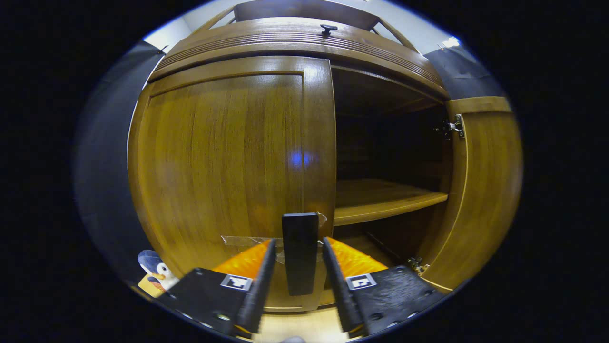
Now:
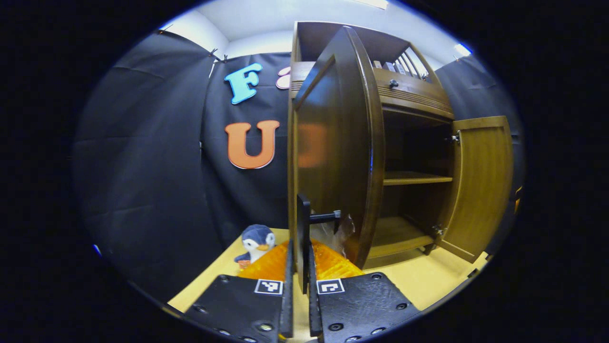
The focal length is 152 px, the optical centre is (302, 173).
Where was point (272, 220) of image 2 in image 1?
hidden
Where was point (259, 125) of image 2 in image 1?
hidden
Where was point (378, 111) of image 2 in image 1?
moved
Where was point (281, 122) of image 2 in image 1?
hidden
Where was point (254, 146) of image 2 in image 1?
hidden
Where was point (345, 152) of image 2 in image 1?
moved
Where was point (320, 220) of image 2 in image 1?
moved
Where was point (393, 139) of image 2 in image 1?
[353, 134]
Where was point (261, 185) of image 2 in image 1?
hidden
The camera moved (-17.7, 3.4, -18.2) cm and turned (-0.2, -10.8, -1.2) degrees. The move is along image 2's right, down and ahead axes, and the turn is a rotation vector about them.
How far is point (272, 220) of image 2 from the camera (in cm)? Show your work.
In image 1: hidden, so can't triangulate
Depth by eye: about 79.8 cm
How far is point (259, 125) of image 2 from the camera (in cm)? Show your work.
In image 1: hidden, so can't triangulate
Depth by eye: about 76.0 cm
